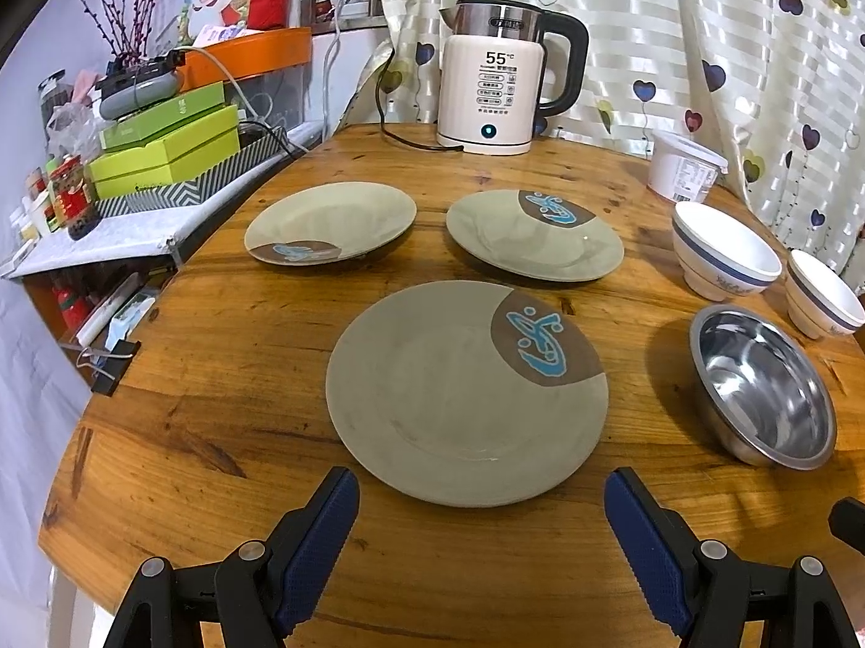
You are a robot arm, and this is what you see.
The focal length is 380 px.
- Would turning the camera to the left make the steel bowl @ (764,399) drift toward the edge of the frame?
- Yes
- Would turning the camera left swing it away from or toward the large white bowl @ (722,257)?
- Away from
